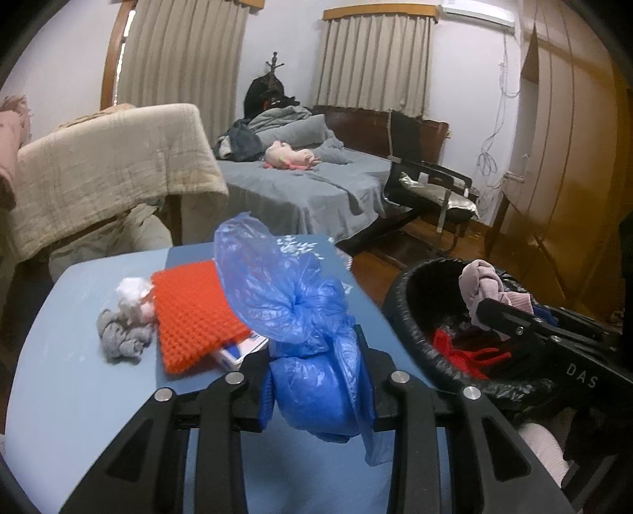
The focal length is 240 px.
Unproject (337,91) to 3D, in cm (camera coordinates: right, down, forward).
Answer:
(25.5, -222.8, 244.3)

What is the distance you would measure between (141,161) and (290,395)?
0.686 m

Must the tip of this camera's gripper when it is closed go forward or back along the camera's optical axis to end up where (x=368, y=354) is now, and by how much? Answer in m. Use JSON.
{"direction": "back", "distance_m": 0.039}

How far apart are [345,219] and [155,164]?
0.869 metres

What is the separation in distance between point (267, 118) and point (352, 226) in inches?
45.15

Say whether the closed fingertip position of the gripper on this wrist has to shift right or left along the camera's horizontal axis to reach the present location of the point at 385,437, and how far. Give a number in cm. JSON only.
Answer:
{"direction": "right", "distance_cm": 2.9}

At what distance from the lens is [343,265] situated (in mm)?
428

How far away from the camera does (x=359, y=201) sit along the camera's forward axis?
120.3 cm

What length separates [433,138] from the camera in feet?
6.700

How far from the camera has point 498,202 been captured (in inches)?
75.18

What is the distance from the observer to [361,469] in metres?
0.153

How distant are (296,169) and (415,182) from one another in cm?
76.7

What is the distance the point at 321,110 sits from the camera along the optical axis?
269.2cm

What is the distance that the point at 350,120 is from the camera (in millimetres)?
2535

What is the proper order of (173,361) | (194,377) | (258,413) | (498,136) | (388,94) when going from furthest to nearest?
(388,94) → (498,136) → (194,377) → (173,361) → (258,413)

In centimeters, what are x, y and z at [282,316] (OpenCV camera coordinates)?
(-1.3, 1.8, 9.0)

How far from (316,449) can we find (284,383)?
0.471 ft

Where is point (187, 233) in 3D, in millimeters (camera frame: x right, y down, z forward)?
(-418, -114, 699)

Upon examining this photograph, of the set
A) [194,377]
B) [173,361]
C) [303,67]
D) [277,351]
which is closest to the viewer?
[277,351]

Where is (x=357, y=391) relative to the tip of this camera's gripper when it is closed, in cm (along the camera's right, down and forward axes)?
(1.6, 1.1, -4.8)

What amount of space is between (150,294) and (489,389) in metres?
0.395

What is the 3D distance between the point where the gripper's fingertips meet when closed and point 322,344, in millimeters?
39

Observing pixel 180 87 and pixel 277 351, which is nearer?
pixel 277 351

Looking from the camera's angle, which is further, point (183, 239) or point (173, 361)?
point (183, 239)

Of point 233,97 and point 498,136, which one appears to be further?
point 233,97

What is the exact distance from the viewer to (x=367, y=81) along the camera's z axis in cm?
215.7

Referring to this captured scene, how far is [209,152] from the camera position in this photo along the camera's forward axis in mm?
580
